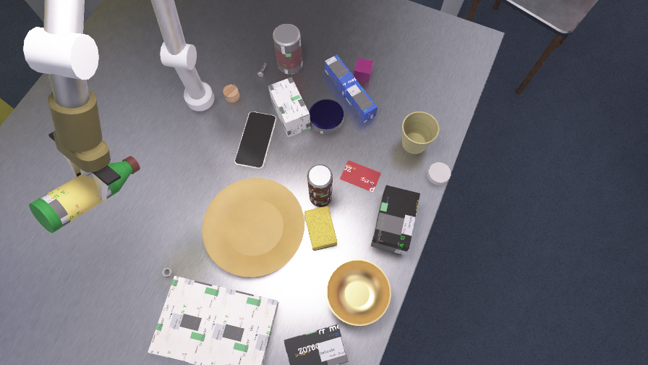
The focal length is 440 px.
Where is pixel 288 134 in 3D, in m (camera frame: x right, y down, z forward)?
(-0.086, -0.118, 1.075)

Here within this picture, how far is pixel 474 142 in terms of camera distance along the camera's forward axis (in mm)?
2091

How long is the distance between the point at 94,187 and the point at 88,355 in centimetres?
41.8

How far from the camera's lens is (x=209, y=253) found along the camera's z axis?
0.966 meters

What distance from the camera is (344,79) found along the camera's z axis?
1.097 m

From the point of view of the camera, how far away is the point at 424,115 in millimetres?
1026

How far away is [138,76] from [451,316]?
1462 mm

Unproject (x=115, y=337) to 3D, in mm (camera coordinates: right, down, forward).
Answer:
(-438, 326, 920)

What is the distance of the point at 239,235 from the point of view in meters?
0.994

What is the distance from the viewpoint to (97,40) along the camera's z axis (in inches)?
47.25

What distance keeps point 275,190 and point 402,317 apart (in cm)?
104.2

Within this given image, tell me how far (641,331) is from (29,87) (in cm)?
301.4

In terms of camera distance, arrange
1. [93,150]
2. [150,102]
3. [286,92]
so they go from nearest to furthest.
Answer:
[93,150]
[286,92]
[150,102]

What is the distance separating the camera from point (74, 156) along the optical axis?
0.632 metres

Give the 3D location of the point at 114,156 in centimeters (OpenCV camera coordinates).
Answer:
(-51.2, -6.3, 107.2)

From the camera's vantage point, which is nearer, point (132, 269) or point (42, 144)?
point (132, 269)

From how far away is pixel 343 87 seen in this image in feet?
3.593

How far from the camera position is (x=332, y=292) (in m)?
0.933

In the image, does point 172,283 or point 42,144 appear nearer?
point 172,283

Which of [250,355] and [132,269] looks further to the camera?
[132,269]

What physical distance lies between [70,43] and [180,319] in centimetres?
59.5

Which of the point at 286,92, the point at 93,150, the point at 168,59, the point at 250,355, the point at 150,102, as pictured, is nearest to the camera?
the point at 93,150

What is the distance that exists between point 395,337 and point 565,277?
0.772 meters
